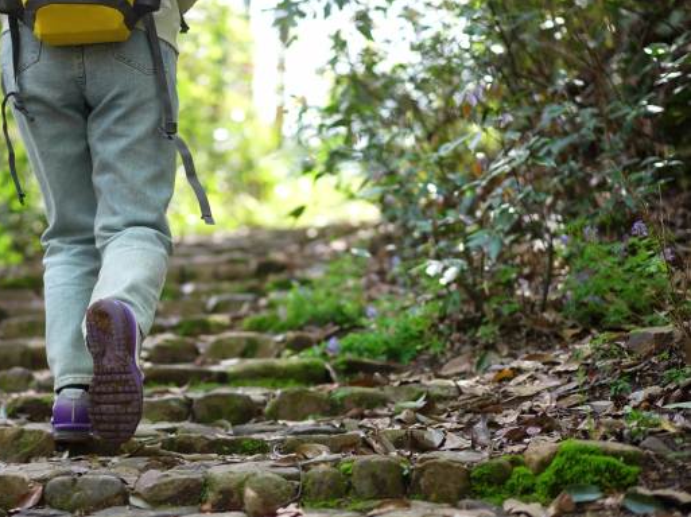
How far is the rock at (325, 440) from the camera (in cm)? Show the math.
Edge pixels: (282, 446), (360, 441)
Actual span ≈ 20.1 cm
Span in pixels = √((360 - 282)² + (446 - 441)²) = 78 px
Focal length ≈ 1030 px
Distance = focal length · actual span / span in pixels = 1030 · 20.1 / 78 = 265.4 cm
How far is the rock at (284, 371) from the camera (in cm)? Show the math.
Edge pixels: (226, 371), (329, 371)
Actual span ≈ 38.2 cm
Span in pixels = 329 - 226 = 103 px
Distance = focal length · actual span / span in pixels = 1030 · 38.2 / 103 = 382.0 cm
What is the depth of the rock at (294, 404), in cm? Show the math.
Edge pixels: (266, 406), (331, 406)
Actual span ≈ 20.9 cm
Span in pixels = 331 - 266 = 65 px
Distance = focal length · actual span / span in pixels = 1030 · 20.9 / 65 = 331.2 cm
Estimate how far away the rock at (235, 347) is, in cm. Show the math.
Edge pixels: (201, 348), (278, 344)
Actual span ≈ 33.2 cm
Span in pixels = √((278 - 201)² + (348 - 344)²) = 77 px
Distance = focal length · actual span / span in pixels = 1030 · 33.2 / 77 = 444.1 cm
